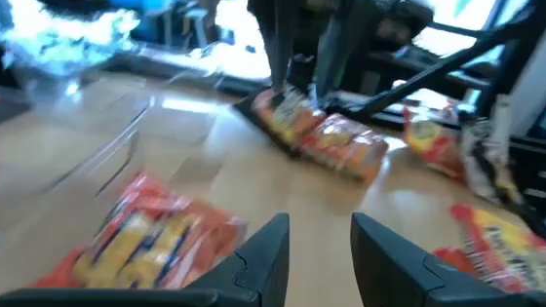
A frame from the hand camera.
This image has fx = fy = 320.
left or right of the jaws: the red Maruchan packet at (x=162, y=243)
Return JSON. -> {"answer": "left"}
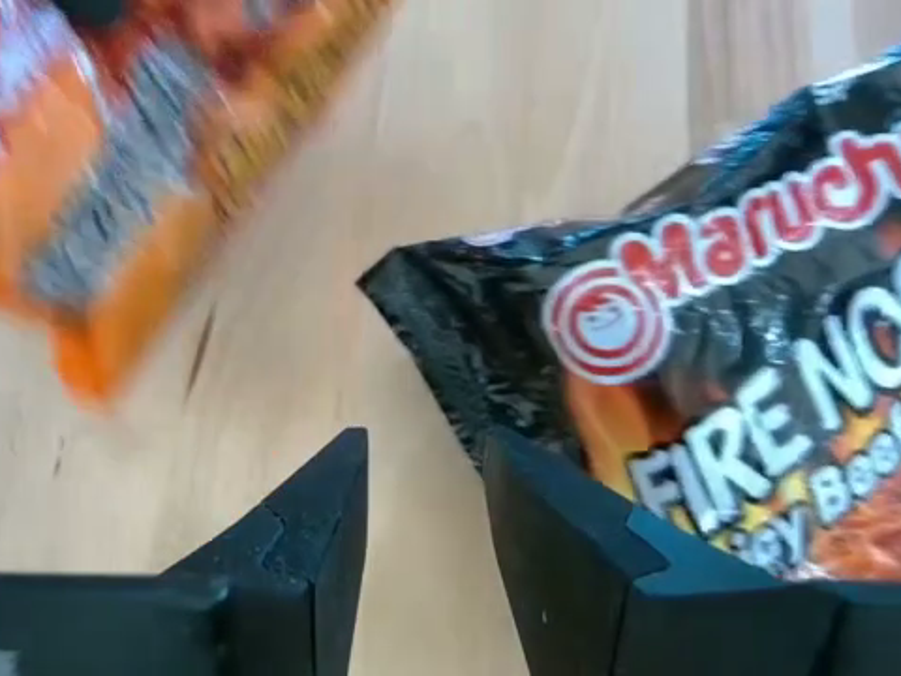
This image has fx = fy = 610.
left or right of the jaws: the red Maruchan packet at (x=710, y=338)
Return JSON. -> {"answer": "right"}
